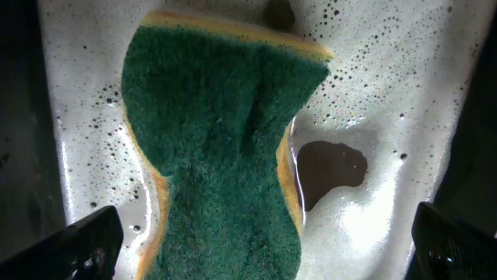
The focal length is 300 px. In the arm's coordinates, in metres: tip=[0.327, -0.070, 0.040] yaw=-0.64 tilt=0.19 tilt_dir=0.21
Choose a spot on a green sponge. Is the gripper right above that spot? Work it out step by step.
Green sponge: at (219, 134)
Where the gripper would land: (262, 193)
Error right in the image ≈ -0.014 m
Error up in the image ≈ 0.025 m
Image right, in the arm's axes = (cos(yaw), sin(yaw)) = (cos(-0.64), sin(-0.64)) = (0.802, -0.597)
Image up, in the arm's axes = (-sin(yaw), cos(yaw)) = (0.597, 0.802)
Move = error right × image right + error up × image up = -0.014 × (0.802, -0.597) + 0.025 × (0.597, 0.802) = (0.004, 0.028) m
New position = tip + move = (0.327, -0.070) + (0.004, 0.028) = (0.331, -0.042) m
Distance to move = √(0.004² + 0.028²) = 0.028 m
Lined up (within 0.02 m)? 0.028 ≥ 0.02, so no
